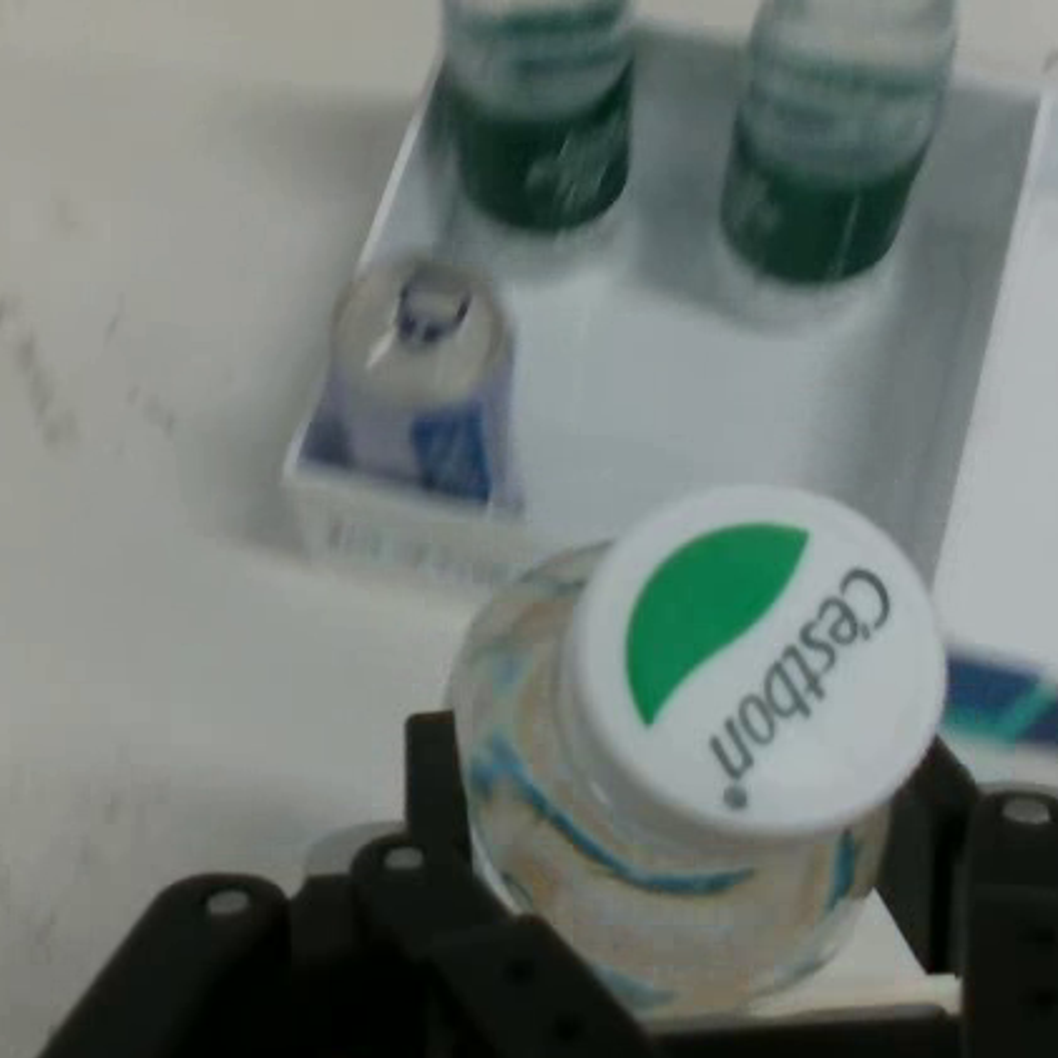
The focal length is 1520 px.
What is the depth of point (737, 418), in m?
0.536
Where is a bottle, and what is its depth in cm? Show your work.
Pixel: (840, 111)
Opposite edges: (735, 137), (918, 169)
Size in the image = sqrt((918 - 735)^2 + (169 - 137)^2) = 186 px
Actual size: about 5.6 cm
Distance from the camera = focal length * actual size / size in the image = 1520 * 5.6 / 186 = 45.8 cm
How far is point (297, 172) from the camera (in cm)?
59.5
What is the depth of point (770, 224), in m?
0.490
